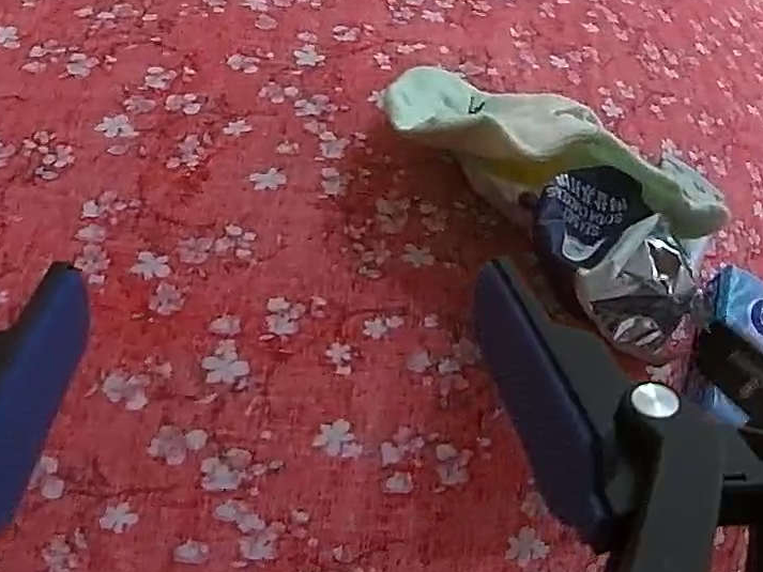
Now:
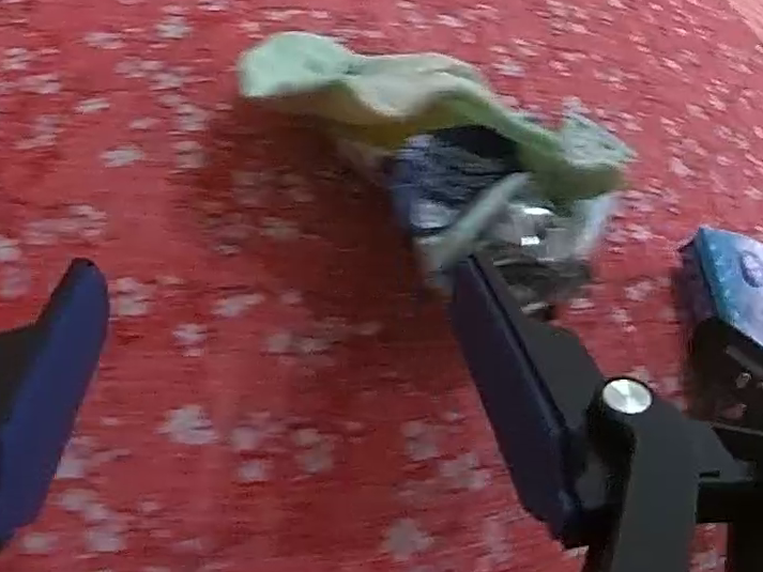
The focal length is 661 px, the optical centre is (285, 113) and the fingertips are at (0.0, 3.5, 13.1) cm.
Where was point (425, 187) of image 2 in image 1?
[568, 223]
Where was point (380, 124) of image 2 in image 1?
[522, 162]
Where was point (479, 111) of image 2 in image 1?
[612, 154]
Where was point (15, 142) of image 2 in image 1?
[162, 160]
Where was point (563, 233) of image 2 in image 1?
[683, 270]
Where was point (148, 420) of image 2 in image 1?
[299, 434]
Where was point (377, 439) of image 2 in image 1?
[504, 454]
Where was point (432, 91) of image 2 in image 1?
[570, 133]
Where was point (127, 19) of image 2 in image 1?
[263, 44]
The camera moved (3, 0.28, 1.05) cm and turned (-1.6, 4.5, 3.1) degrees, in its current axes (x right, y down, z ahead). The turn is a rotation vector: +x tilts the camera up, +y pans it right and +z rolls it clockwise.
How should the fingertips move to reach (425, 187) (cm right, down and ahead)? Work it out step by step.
Match in image 1: (568, 223)
Lens distortion: too large to triangulate
Depth by eye ~ 16.3 cm
Right of the camera = (x - centre x) * depth / focal length = (425 - 285) * 16.3 / 661 = 3.5 cm
Down from the camera = (y - centre y) * depth / focal length = (187 - 113) * 16.3 / 661 = 1.8 cm
From the fingertips = (right, down, depth) - fingertips = (3.5, 1.8, 16.3) - (0.0, 3.5, 13.1) = (3.5, -1.7, 3.2) cm
If I closed now, would that point be between the fingertips? no
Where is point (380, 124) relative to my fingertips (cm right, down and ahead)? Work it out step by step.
Match in image 1: (522, 162)
Lens distortion: too large to triangulate
Depth by eye ~ 18.8 cm
Right of the camera = (x - centre x) * depth / focal length = (380 - 285) * 18.8 / 661 = 2.7 cm
Down from the camera = (y - centre y) * depth / focal length = (124 - 113) * 18.8 / 661 = 0.3 cm
From the fingertips = (right, down, depth) - fingertips = (2.7, 0.3, 18.8) - (0.0, 3.5, 13.1) = (2.7, -3.2, 5.7) cm
If I closed now, would that point be between the fingertips? no
